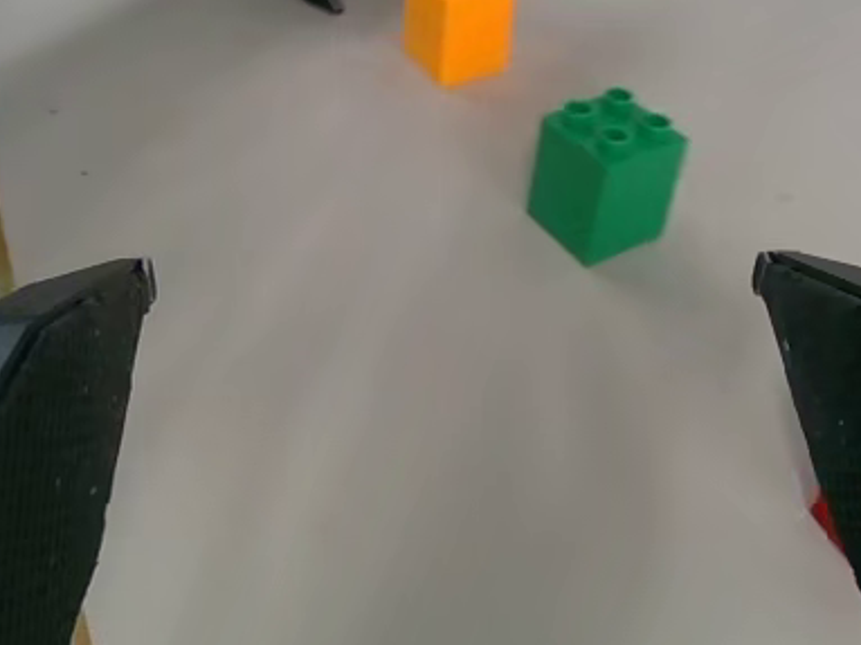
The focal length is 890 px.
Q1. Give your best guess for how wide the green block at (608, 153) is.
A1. approx. 1.7in

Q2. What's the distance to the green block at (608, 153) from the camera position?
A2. approx. 10.0in

